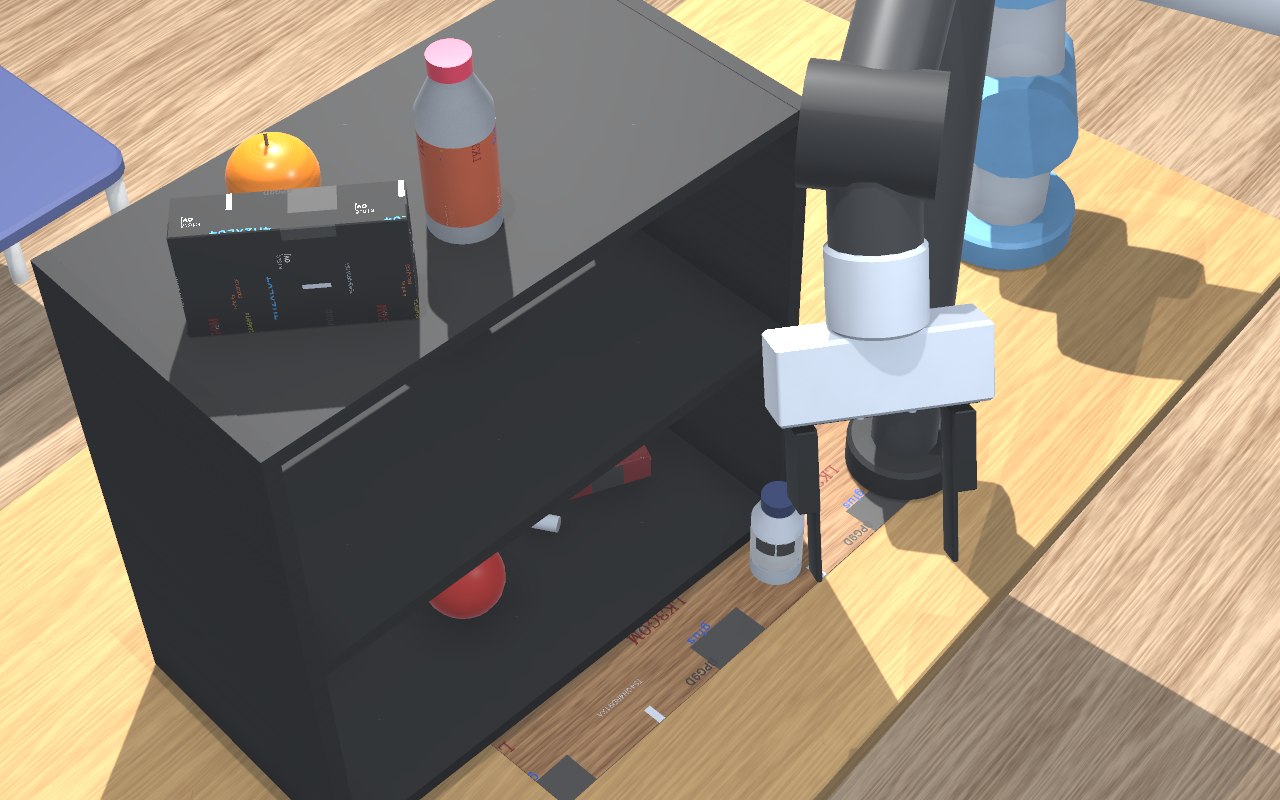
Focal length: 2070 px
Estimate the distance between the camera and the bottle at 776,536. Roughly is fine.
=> Roughly 172 centimeters.
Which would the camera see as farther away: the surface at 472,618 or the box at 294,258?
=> The surface at 472,618.
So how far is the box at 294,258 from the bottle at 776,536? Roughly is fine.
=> Roughly 57 centimeters.
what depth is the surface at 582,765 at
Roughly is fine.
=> Roughly 165 centimeters.
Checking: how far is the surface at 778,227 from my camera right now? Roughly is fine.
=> Roughly 158 centimeters.
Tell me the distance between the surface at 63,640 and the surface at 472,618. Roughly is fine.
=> Roughly 35 centimeters.
